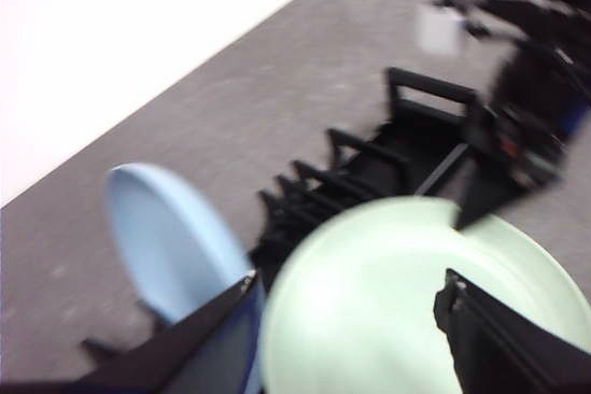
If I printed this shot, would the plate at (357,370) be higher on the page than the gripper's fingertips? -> no
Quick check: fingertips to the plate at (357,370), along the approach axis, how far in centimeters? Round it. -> 12
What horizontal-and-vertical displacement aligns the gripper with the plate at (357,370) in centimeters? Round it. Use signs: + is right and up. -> (0, -12)
